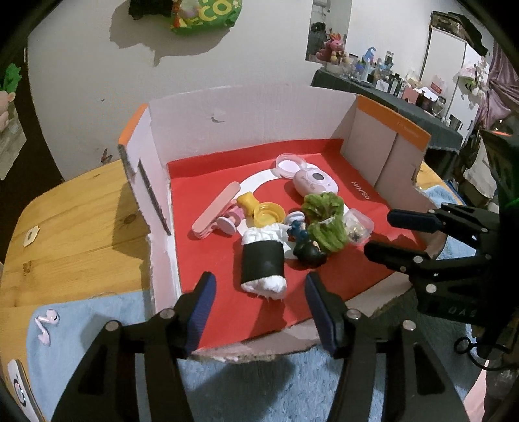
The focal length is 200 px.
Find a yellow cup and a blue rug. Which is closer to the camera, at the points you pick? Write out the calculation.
Yellow cup: at (267, 213), depth ~ 19.2 cm
Blue rug: at (294, 387), depth ~ 10.8 cm
Comparison: 10.8 < 19.2
Closer to the camera: blue rug
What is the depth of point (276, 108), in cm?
21.4
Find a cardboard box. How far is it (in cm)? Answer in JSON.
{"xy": [384, 145], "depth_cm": 20.9}
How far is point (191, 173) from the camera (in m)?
0.233
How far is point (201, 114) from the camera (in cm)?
18.7
